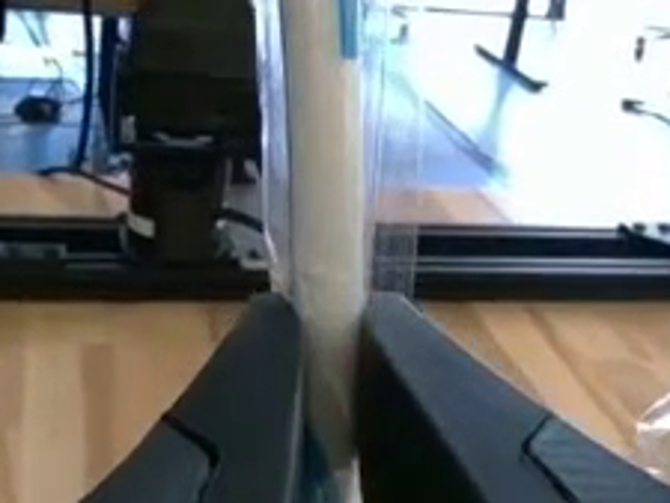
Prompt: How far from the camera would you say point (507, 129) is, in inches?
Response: 144.6

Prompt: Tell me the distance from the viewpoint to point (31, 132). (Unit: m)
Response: 2.597

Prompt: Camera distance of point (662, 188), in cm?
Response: 333.0

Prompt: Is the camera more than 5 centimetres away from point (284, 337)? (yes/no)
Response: Yes.

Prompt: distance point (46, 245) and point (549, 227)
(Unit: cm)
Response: 33.6

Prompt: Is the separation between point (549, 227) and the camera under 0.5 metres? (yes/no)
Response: No.

